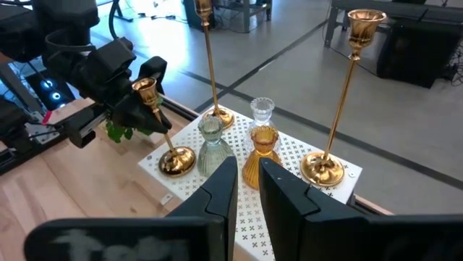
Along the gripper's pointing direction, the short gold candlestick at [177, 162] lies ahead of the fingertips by 26 cm.
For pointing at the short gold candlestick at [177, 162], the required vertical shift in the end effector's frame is down.
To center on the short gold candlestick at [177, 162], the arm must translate left.
